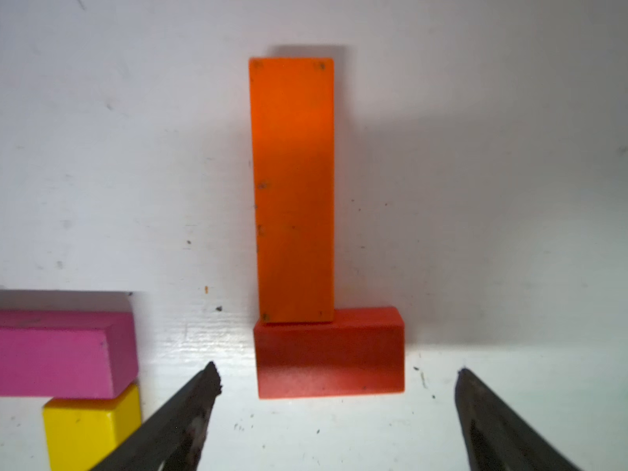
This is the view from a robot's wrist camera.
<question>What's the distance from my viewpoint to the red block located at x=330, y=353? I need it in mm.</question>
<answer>The depth is 107 mm.</answer>
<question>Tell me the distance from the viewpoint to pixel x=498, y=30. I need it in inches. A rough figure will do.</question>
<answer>4 in, roughly.</answer>
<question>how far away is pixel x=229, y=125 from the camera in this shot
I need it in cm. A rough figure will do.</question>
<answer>Around 11 cm.</answer>
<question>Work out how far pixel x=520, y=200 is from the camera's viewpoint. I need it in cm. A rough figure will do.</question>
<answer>Around 11 cm.</answer>
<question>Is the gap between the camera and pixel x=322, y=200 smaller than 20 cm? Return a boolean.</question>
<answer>True</answer>
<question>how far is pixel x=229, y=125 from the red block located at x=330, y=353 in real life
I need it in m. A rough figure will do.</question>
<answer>About 0.09 m, straight-line.</answer>
